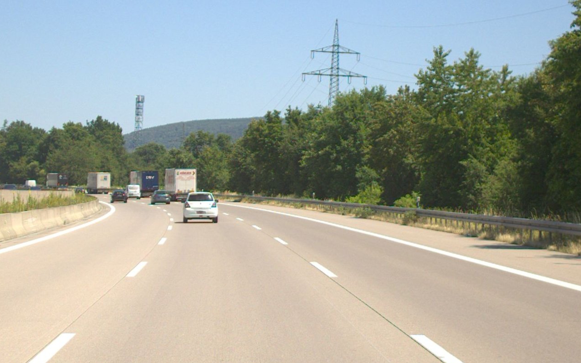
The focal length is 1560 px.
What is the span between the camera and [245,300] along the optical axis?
22.5 metres

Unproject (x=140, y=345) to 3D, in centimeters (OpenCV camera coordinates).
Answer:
(-152, 166, 1576)

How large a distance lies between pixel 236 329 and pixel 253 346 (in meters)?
1.94

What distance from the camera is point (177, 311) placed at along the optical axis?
20.4m

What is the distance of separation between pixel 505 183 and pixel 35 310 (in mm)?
58921

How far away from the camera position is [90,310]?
66.6ft

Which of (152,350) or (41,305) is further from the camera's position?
(41,305)

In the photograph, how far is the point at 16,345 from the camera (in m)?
15.7

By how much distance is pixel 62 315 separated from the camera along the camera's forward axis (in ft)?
63.8

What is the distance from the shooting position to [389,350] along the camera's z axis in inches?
614

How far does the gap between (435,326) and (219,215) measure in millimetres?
56131

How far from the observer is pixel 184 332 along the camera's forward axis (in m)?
17.3

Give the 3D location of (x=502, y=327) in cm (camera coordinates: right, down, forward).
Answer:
(251, 171, 1845)

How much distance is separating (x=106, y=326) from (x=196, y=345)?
237 centimetres

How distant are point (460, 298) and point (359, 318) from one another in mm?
4315

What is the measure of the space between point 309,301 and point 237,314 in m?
2.79

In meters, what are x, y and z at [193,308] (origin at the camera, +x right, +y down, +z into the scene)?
(-1.30, 1.68, 20.71)

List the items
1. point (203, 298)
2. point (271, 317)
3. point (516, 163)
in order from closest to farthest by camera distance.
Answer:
point (271, 317) → point (203, 298) → point (516, 163)

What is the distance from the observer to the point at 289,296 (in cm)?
2359

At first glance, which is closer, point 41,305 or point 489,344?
point 489,344

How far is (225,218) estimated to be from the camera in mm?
74686

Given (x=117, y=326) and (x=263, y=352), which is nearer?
(x=263, y=352)

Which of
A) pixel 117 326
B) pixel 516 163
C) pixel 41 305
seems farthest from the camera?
pixel 516 163
